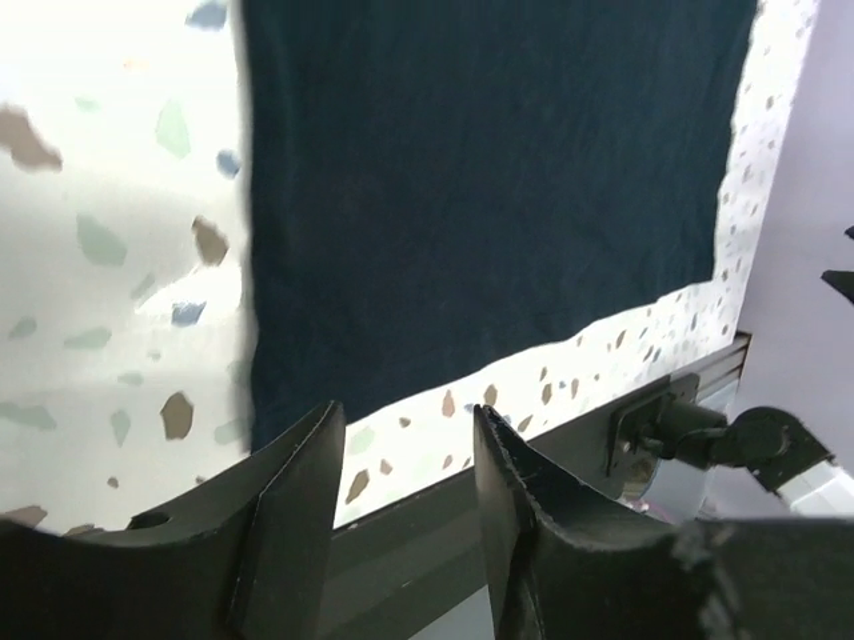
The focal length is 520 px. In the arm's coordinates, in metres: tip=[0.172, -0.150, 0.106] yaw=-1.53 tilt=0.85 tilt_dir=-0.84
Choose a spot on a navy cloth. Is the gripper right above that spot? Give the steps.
Navy cloth: pixel (487, 176)
Spot straight below the gripper: (252, 320)
Error right in the image ≈ 0.141 m
Error up in the image ≈ 0.053 m
Image right, in the arm's axes = (cos(yaw), sin(yaw)) = (cos(-1.53), sin(-1.53)) = (0.041, -0.999)
Image up, in the arm's axes = (-sin(yaw), cos(yaw)) = (0.999, 0.041)
Move = error right * image right + error up * image up = 0.141 * (0.041, -0.999) + 0.053 * (0.999, 0.041) = (0.059, -0.139) m
New position = tip + move = (0.172, -0.150) + (0.059, -0.139) = (0.231, -0.289) m
Distance to move = sqrt(0.059^2 + (-0.139)^2) = 0.151 m
Lined up (within 0.02 m)? 0.151 >= 0.02, so no
